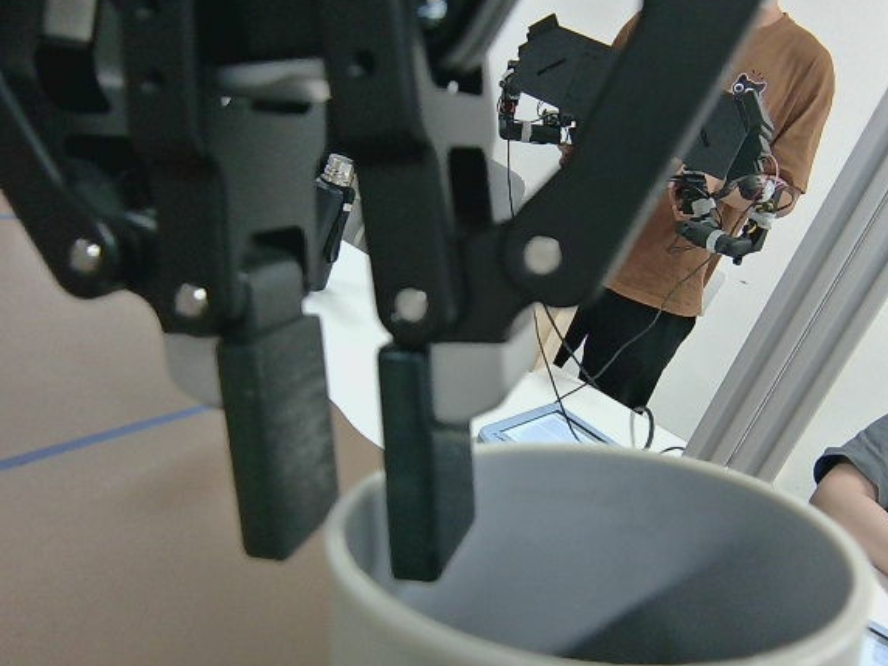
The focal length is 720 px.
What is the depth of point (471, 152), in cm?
10.4
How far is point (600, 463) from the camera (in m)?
0.157
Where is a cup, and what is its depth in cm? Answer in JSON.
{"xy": [612, 573], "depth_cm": 15.5}
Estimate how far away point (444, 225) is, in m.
0.093
